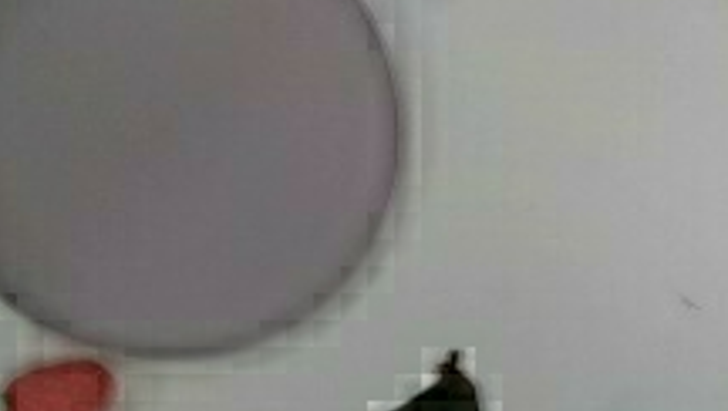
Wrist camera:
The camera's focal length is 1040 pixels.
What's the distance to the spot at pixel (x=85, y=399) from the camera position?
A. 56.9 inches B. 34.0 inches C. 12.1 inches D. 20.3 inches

D.

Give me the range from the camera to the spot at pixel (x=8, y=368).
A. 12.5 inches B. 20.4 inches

B.

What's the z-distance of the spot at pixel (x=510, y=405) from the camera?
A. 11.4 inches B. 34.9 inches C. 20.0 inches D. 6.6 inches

C.

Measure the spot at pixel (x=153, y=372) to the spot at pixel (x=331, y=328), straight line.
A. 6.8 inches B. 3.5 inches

B.

